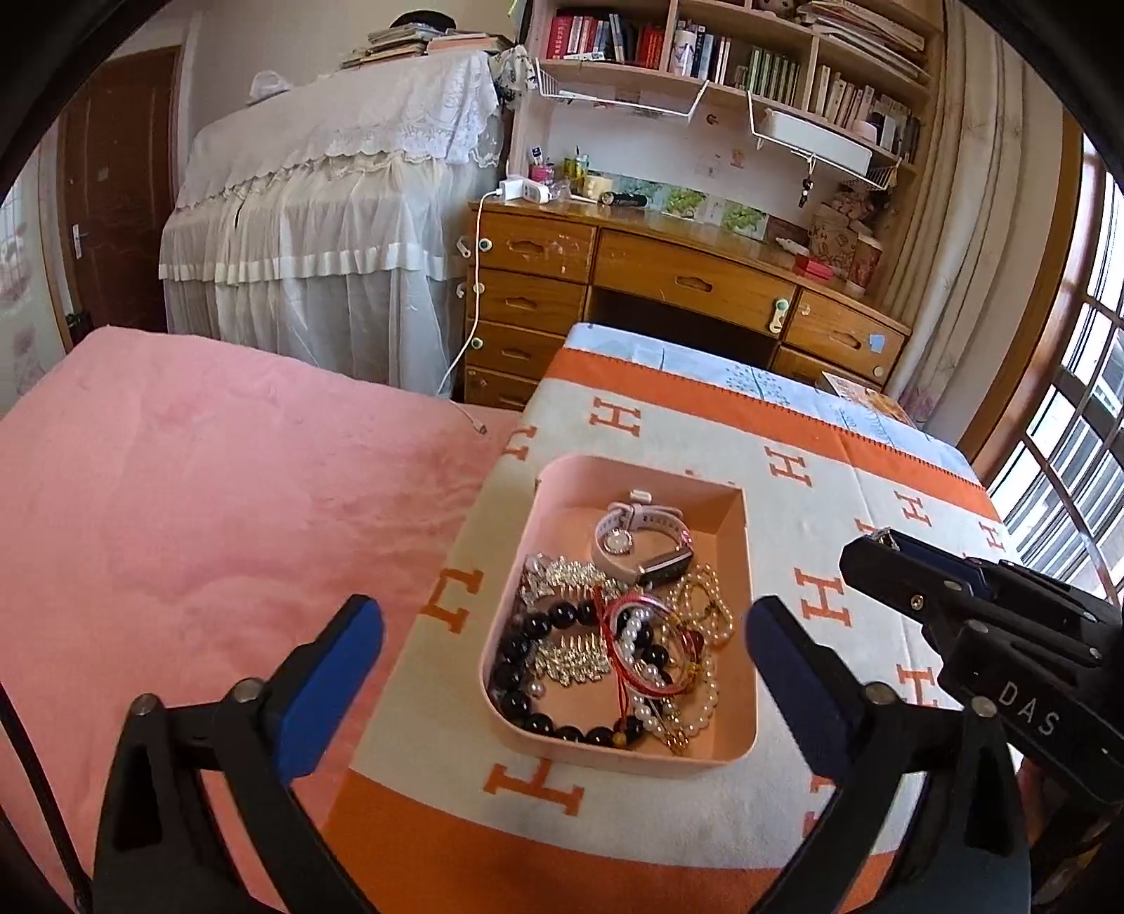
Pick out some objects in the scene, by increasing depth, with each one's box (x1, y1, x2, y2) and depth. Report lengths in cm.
- pink smartwatch: [592, 490, 693, 588], 27.8 cm
- pink plastic tray: [478, 455, 757, 777], 28.9 cm
- wooden desk: [466, 201, 910, 409], 99.3 cm

